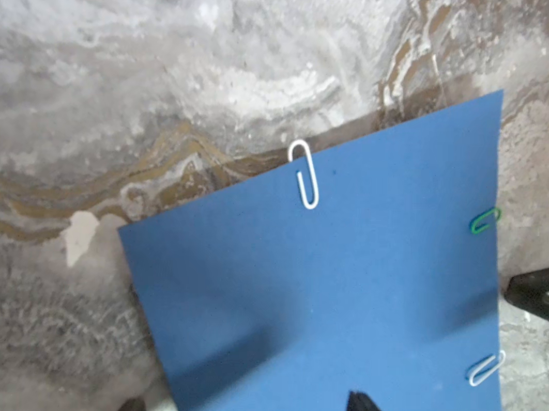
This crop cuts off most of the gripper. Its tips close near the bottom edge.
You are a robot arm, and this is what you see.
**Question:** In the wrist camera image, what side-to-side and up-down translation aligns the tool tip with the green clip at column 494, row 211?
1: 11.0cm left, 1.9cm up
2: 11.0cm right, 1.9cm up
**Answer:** 2: 11.0cm right, 1.9cm up

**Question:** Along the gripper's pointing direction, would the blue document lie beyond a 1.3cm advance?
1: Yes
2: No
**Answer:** 1: Yes

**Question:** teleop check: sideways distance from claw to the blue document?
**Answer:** 1.8cm right

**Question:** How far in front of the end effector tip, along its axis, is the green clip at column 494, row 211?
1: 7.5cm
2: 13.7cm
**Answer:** 1: 7.5cm

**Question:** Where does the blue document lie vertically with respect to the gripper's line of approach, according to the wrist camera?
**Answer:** 1.1cm up

